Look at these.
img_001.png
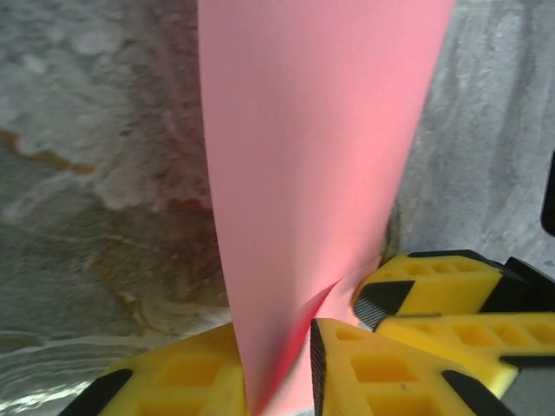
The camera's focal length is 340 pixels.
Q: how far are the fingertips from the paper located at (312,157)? roughly 49 millimetres
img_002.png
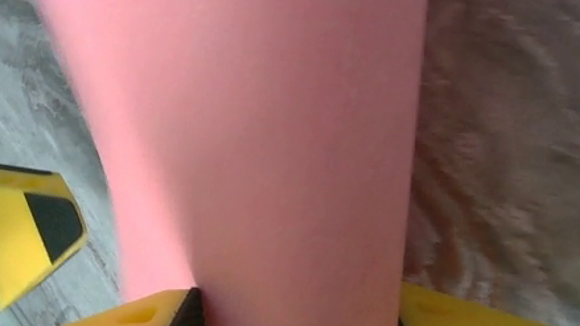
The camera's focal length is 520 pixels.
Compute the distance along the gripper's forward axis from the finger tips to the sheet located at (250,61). roughly 35 millimetres
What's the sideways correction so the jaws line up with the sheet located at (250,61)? 7 millimetres left
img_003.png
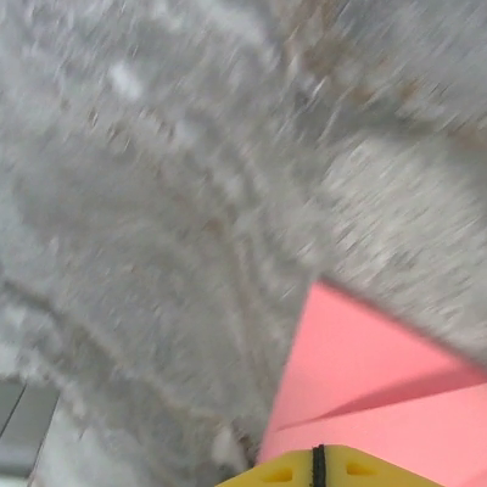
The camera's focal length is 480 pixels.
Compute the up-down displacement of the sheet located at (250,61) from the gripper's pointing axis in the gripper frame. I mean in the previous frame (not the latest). 35 millimetres up
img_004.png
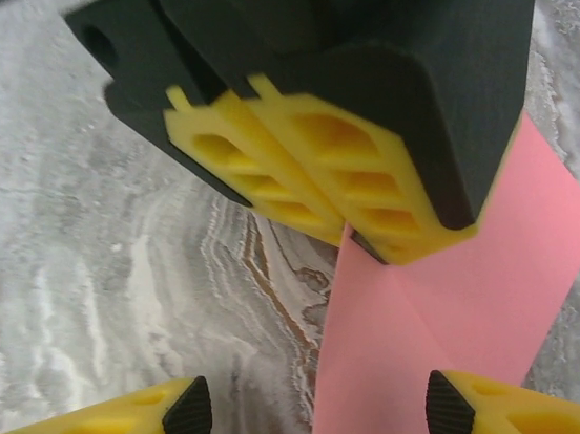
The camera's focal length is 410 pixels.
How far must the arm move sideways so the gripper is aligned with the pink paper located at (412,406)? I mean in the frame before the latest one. 28 millimetres right
